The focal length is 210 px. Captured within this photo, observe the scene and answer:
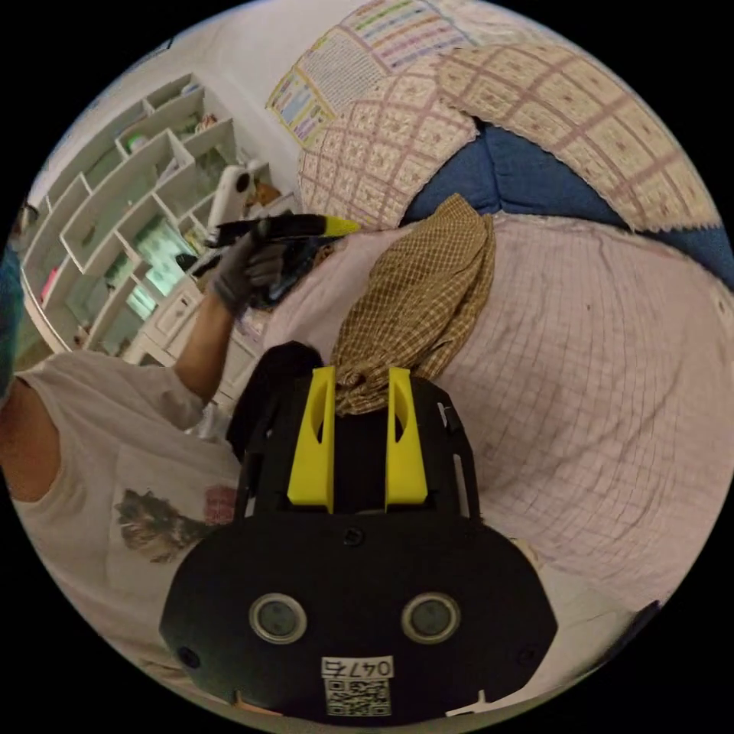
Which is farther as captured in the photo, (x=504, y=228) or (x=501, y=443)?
(x=504, y=228)

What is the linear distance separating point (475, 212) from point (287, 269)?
810 millimetres

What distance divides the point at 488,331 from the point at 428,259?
0.26m

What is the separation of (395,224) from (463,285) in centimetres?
59.2

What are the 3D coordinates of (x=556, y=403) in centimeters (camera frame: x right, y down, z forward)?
(23.7, 4.1, 21.0)

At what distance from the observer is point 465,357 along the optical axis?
310 millimetres

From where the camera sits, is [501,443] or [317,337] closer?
[501,443]

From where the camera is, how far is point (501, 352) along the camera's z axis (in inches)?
11.20

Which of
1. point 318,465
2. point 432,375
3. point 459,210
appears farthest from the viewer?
point 459,210

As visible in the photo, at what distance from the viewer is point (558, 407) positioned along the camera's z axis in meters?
0.21

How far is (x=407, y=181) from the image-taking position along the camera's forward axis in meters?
0.58

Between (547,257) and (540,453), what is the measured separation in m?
0.41

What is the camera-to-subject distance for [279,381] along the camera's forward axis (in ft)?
1.40

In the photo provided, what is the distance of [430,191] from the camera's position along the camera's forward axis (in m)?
0.57

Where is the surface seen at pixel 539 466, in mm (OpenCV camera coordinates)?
(198, 111, 191)

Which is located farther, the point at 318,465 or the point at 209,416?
the point at 209,416

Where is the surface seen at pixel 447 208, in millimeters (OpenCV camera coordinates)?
(249, -524, 550)

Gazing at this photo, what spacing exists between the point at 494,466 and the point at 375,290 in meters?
0.41

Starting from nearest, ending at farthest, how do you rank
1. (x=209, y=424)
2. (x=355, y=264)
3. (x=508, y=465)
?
(x=508, y=465), (x=355, y=264), (x=209, y=424)

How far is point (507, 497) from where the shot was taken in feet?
0.65

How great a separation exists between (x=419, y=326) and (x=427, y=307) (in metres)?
0.04

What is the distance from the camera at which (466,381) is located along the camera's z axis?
289 millimetres

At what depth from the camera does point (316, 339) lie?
1.789ft
